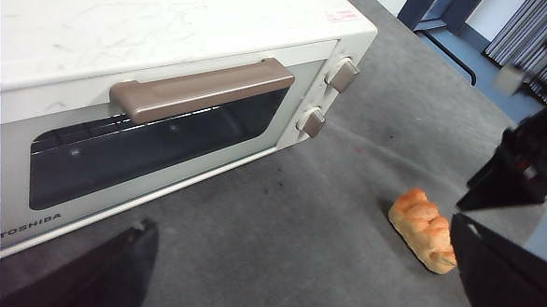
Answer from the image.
Measured at the fingertips, my distance to the loaf is 42.2cm.
Measured at the fingertips, my distance to the beige handle is 17.8cm.
Measured at the fingertips, my distance to the oven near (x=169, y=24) is 21.6cm.
